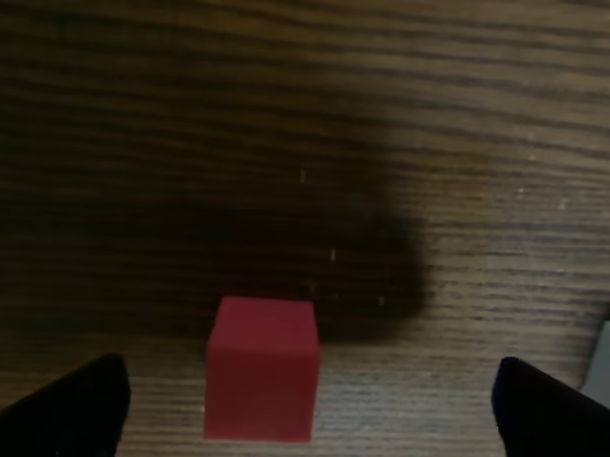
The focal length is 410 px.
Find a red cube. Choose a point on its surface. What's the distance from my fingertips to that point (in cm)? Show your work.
Where the fingertips would meet: pixel (307, 382), depth ≈ 9.6 cm
Red cube: pixel (262, 343), depth ≈ 9.5 cm
Forward = object depth - fingertip depth = 9.5 - 9.6 = -0.1 cm
Right of the fingertips ≈ -1.0 cm
Down from the fingertips ≈ -0.9 cm
Distance = √(forward² + right² + down²) = √((-0.1)² + (-1.0)² + (-0.9)²) = 1.3 cm
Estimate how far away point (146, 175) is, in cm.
10.9
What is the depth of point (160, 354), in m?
0.121
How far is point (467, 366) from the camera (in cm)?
12.7
